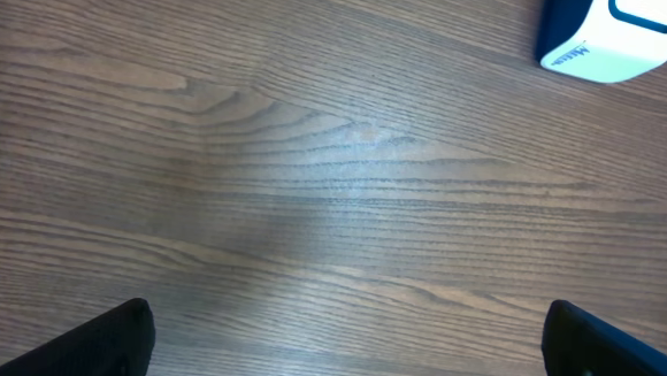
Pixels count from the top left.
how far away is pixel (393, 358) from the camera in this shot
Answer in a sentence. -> Measured from the camera, pixel (393, 358) is 32.0 centimeters away.
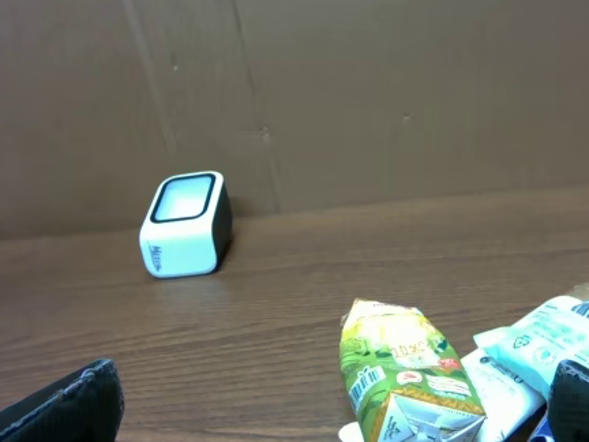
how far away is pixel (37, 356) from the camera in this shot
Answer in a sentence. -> Measured from the camera, pixel (37, 356) is 45.3 centimeters away.
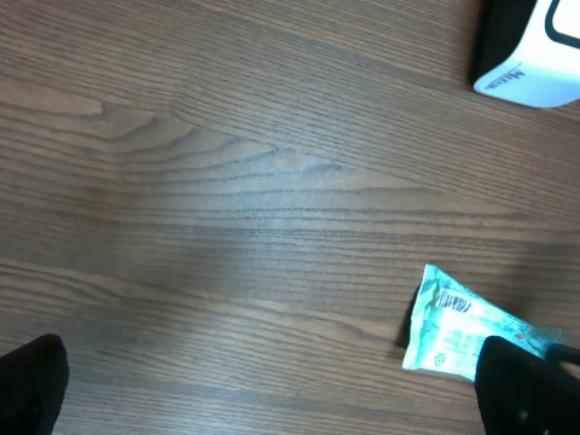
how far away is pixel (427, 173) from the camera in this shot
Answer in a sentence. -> Measured from the camera, pixel (427, 173) is 34.0 centimeters away.
